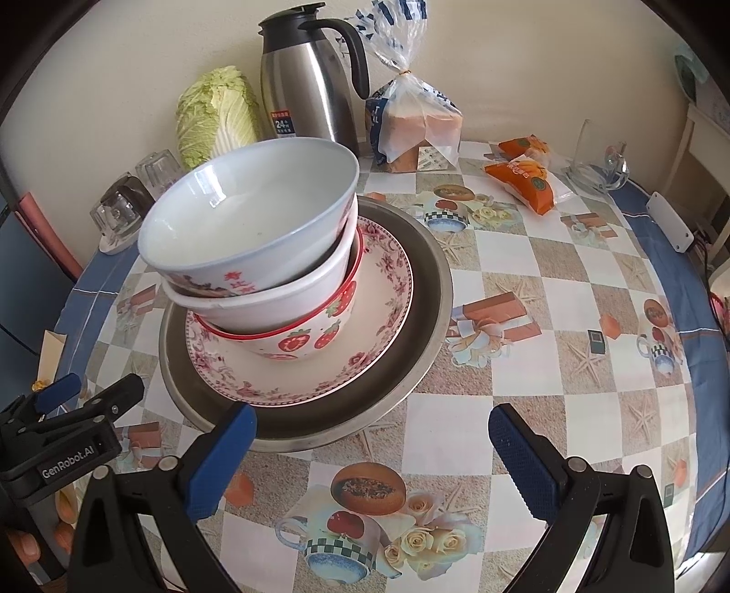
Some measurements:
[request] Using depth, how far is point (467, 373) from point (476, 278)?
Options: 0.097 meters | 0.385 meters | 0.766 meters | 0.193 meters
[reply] 0.097 meters
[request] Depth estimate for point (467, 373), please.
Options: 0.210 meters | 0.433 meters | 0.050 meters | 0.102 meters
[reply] 0.210 meters
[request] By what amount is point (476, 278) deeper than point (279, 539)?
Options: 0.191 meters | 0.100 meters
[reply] 0.100 meters
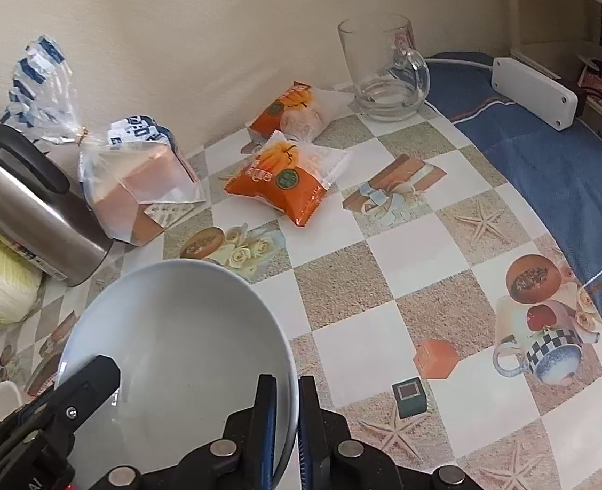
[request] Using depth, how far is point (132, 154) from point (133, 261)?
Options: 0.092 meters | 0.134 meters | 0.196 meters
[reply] 0.134 meters
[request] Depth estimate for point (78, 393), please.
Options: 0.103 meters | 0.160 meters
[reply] 0.103 meters
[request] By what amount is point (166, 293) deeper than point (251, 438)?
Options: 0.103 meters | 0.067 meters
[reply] 0.067 meters
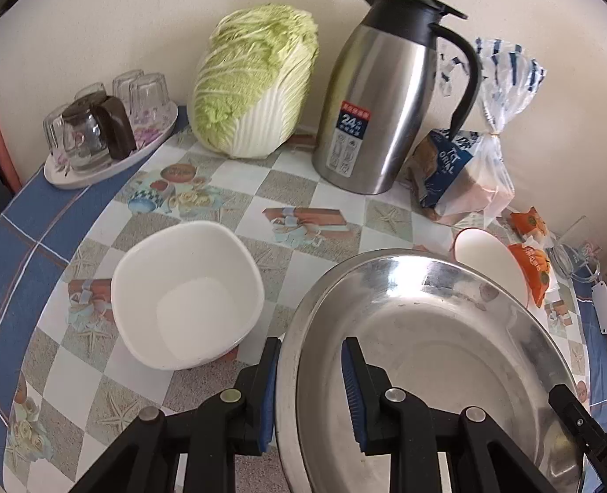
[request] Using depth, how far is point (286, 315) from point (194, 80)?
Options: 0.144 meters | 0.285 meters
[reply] 0.285 meters
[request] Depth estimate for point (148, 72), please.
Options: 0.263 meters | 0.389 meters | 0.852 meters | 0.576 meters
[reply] 0.389 meters
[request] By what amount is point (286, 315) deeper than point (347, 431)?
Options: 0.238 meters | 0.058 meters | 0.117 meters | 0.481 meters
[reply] 0.117 meters
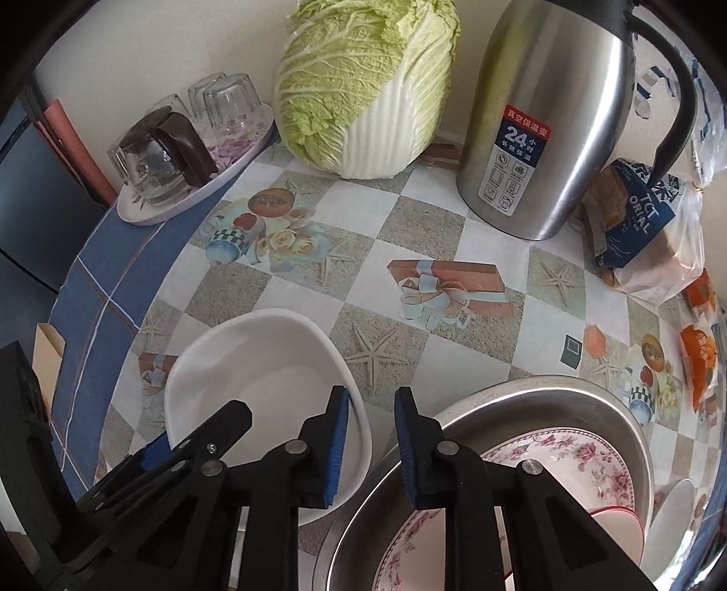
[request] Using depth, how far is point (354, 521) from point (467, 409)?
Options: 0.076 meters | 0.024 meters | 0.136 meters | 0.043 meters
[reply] 0.076 meters
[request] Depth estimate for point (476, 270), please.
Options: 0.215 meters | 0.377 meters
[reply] 0.215 meters
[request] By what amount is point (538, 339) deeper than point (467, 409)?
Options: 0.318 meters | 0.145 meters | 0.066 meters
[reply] 0.066 meters
